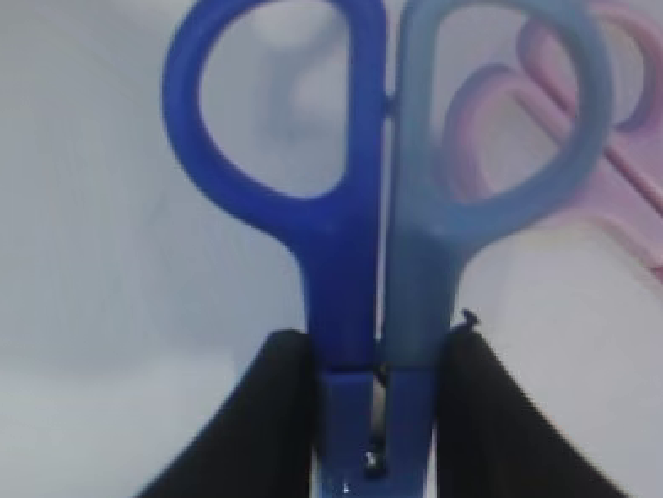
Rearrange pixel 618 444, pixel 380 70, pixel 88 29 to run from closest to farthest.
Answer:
pixel 380 70 < pixel 88 29 < pixel 618 444

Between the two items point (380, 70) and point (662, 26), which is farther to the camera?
point (662, 26)

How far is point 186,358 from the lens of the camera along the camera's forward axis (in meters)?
0.18

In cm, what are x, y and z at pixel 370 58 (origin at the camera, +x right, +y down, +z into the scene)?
(0.5, -2.3, 10.0)

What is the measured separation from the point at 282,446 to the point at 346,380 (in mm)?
30

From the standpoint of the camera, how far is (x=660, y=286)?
18.5cm

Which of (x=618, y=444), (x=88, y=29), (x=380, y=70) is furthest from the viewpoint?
(x=618, y=444)

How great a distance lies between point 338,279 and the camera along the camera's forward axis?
111 millimetres

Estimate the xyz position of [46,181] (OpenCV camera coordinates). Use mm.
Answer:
(-58, -14, 171)

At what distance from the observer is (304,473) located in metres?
0.10

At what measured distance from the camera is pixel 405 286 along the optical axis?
113mm

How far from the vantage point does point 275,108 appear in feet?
0.56

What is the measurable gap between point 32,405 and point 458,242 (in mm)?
107

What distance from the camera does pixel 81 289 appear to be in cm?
17.5

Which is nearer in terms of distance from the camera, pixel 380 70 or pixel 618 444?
pixel 380 70

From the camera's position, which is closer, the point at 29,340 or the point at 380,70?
the point at 380,70

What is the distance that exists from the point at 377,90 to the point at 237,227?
0.08 meters

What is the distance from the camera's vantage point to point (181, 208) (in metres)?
0.17

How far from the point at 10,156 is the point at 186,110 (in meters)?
0.08

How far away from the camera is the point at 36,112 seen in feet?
0.56

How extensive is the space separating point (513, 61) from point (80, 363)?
111mm

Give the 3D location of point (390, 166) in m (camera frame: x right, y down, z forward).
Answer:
(0.008, -0.011, 0.108)

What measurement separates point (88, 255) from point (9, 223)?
0.02 metres
